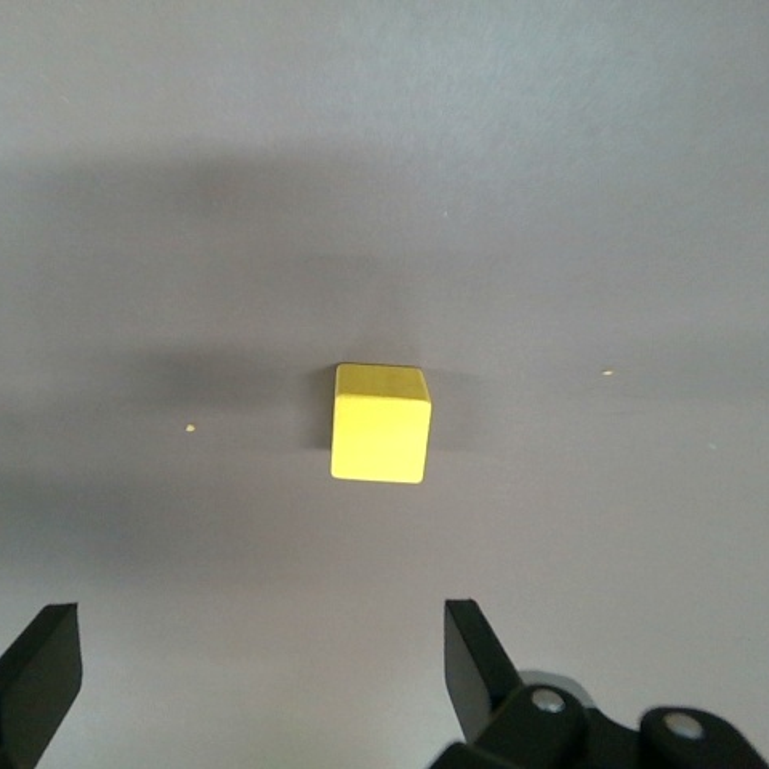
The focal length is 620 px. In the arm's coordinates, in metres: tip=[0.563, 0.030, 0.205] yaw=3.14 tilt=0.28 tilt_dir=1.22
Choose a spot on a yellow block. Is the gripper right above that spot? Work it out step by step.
Yellow block: at (383, 401)
Where the gripper would land: (315, 355)
Offset right in the image: about 0.037 m
Offset up in the image: about -0.009 m
Image right, in the arm's axes = (cos(yaw), sin(yaw)) = (cos(3.14), sin(3.14)) = (-1.000, 0.002)
Image up, in the arm's axes = (-sin(yaw), cos(yaw)) = (-0.002, -1.000)
Move = offset right * image right + offset up * image up = 0.037 * (-1.000, 0.002) + (-0.009) * (-0.002, -1.000) = (-0.037, 0.009) m
Goal = tip + move = (0.563, 0.030) + (-0.037, 0.009) = (0.526, 0.039) m
Length of the move = sqrt((-0.037)^2 + 0.009^2) = 0.038 m
Lined up (within 0.02 m)? 0.038 >= 0.02, so no
